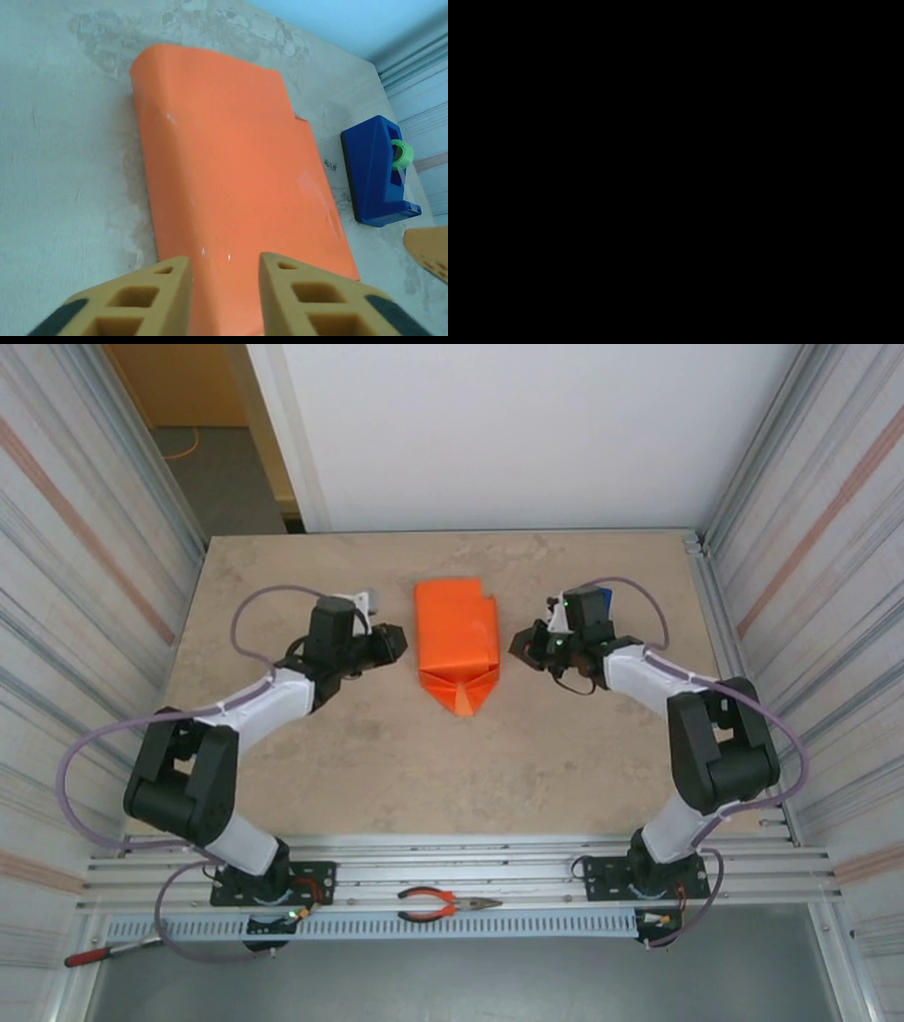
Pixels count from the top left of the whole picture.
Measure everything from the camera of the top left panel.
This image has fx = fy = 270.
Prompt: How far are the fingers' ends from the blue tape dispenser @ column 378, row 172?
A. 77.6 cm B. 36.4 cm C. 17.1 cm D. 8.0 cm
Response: B.

